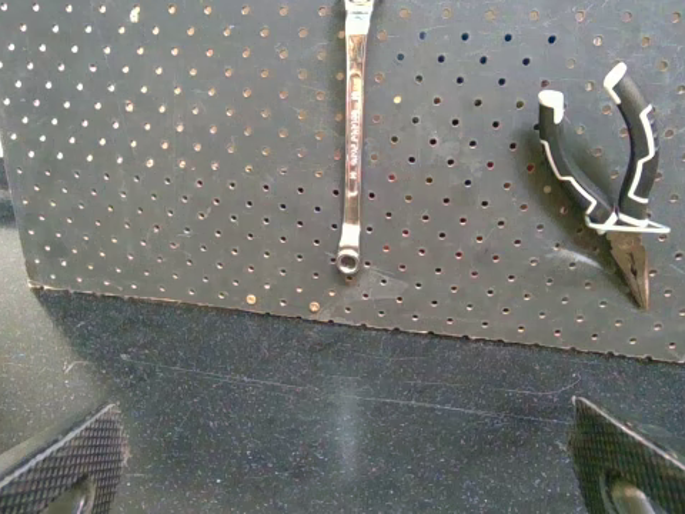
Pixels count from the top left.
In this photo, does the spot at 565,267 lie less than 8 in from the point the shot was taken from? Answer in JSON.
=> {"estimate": false}
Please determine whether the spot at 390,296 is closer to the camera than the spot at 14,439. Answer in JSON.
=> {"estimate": false}
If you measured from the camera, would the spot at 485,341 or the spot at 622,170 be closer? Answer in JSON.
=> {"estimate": "spot at 622,170"}
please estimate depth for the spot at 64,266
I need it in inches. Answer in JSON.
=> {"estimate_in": 15.6}
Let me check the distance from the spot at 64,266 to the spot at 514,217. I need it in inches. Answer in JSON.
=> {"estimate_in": 14.6}
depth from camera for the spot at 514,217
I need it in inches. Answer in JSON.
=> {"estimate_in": 12.6}
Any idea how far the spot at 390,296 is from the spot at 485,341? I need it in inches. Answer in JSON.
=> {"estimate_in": 3.2}
